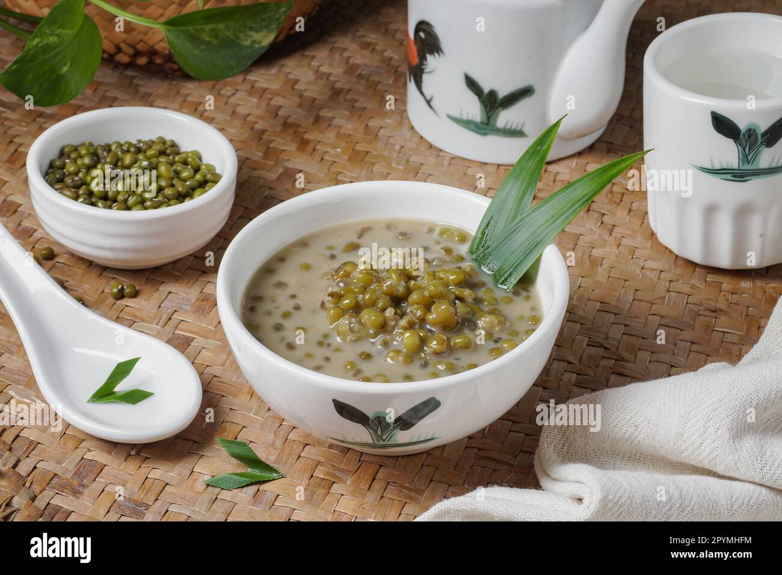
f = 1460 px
The true width of the white ceramic bowl seen at (327,391) is 112 millimetres.
The length of the coconut milk broth seen at (364,358) is about 106 millimetres.
